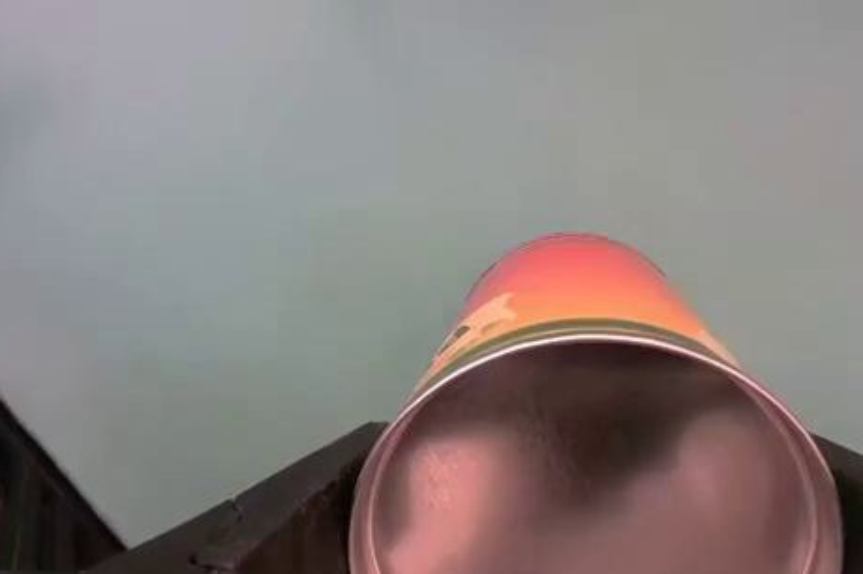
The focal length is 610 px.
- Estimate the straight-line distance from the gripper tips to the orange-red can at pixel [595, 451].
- It's 1.7 cm.
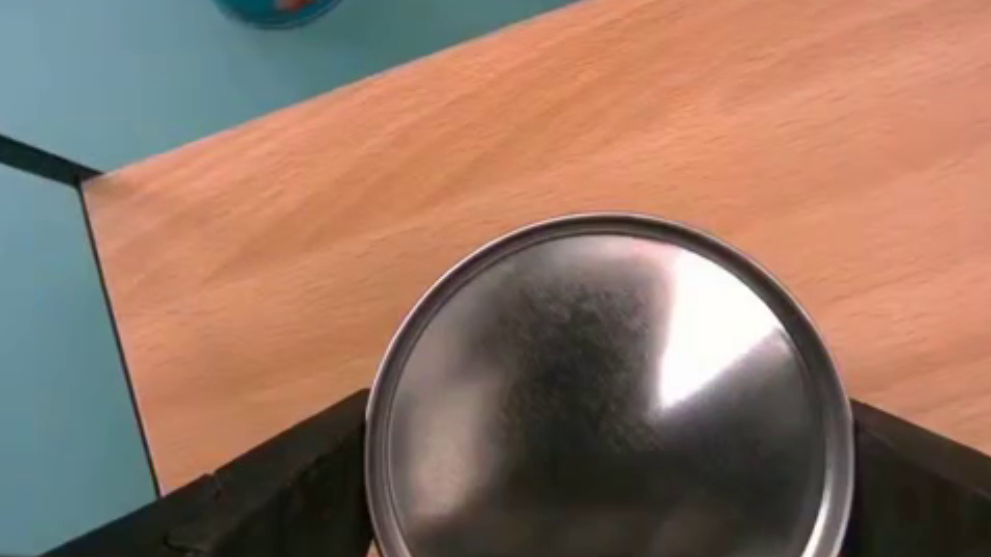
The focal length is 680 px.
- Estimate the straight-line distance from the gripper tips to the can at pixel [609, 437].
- It's 1.5 cm.
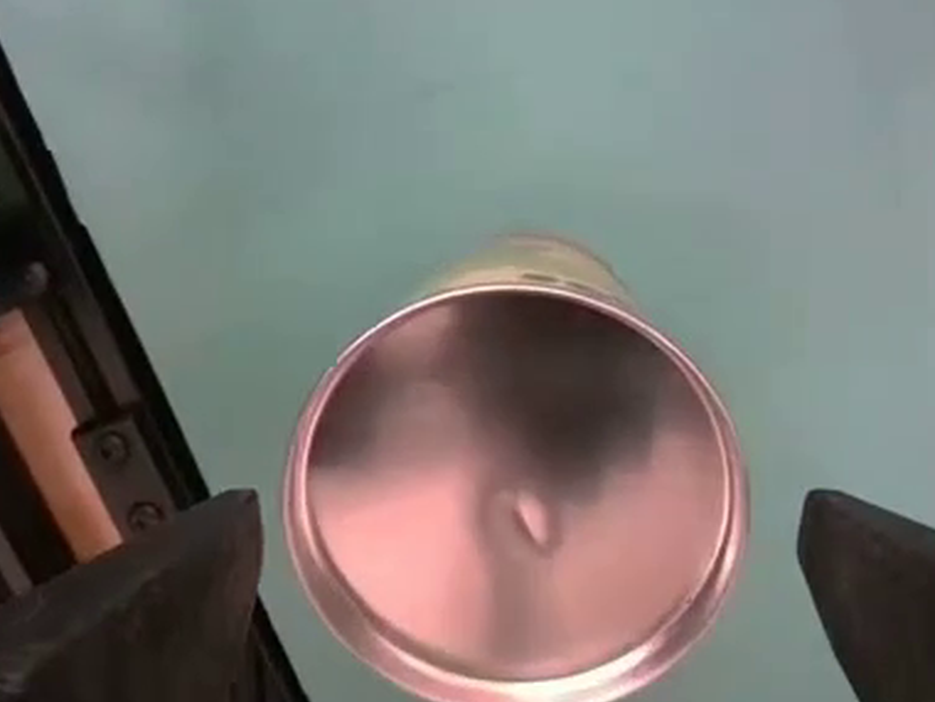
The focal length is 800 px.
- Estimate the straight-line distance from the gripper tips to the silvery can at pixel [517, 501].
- It's 1.0 cm.
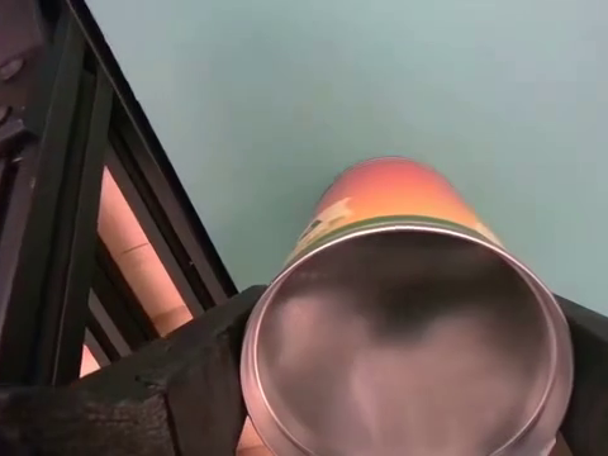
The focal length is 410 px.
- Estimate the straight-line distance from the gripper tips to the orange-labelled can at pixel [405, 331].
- It's 1.7 cm.
